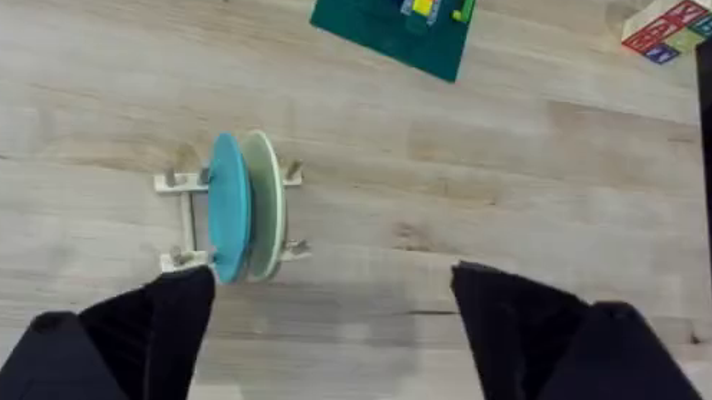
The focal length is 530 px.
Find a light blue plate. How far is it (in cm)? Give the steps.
Position in the image: (228, 179)
Endpoints: (229, 134), (229, 281)
Size in the image = 281 − 134 = 147 px
Actual size ≈ 10.6 cm
Depth = focal length × actual size / size in the image = 530 × 10.6 / 147 = 38.2 cm
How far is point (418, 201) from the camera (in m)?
0.513
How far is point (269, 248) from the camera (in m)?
0.375
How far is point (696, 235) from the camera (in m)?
0.593
